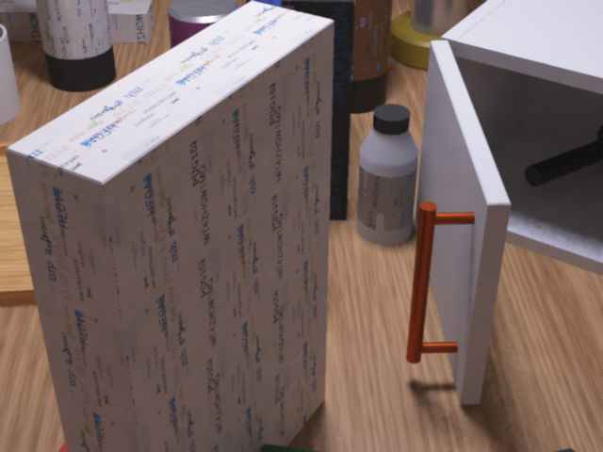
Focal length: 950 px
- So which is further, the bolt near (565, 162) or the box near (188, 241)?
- The bolt.
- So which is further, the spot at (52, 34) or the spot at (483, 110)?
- The spot at (52, 34).
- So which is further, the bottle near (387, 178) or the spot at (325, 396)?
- The bottle near (387, 178).
